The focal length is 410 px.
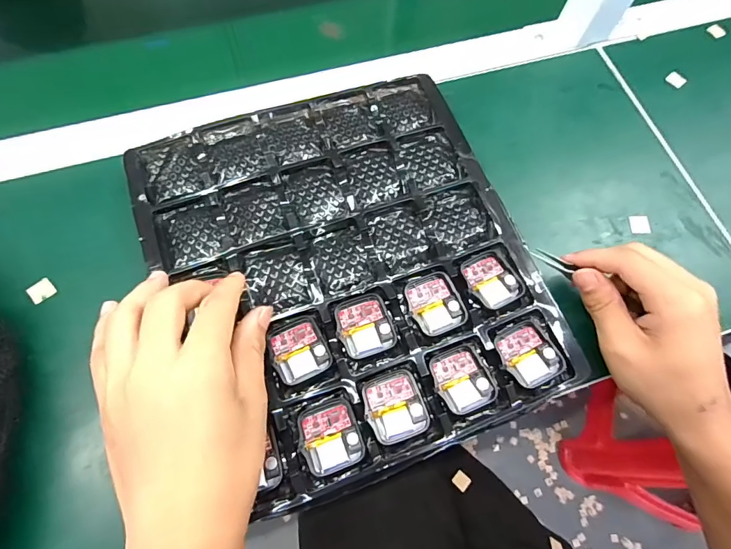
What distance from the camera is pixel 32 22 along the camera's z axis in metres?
0.848

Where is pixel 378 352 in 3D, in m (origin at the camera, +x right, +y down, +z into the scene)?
(0.009, 0.054, 0.288)

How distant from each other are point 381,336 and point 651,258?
190 mm

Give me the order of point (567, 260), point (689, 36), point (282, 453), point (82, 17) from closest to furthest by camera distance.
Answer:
point (282, 453) < point (567, 260) < point (689, 36) < point (82, 17)

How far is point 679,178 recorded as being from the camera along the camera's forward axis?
374mm

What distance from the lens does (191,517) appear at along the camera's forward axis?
190 mm

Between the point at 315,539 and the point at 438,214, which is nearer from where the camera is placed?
the point at 438,214

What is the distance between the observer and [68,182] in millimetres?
367

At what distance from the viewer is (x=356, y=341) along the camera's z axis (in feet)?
0.941

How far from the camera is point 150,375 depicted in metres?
0.194

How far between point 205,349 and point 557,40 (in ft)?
1.434

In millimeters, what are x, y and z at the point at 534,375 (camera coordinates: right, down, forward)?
(115, 69, 282)

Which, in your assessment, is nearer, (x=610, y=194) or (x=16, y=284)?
(x=16, y=284)

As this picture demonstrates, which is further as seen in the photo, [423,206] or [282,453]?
[423,206]

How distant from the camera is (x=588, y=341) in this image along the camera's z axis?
0.290 m

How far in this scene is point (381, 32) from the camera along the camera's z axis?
0.906 meters

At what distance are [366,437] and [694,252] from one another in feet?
1.042

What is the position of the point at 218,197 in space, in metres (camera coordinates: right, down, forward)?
(-0.115, -0.060, 0.322)

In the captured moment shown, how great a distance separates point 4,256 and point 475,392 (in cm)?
37.0

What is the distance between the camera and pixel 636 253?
0.278 meters

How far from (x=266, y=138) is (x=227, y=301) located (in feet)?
0.549

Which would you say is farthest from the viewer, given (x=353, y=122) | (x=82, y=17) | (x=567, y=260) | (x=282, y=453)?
(x=82, y=17)

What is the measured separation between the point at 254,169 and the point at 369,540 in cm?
31.9
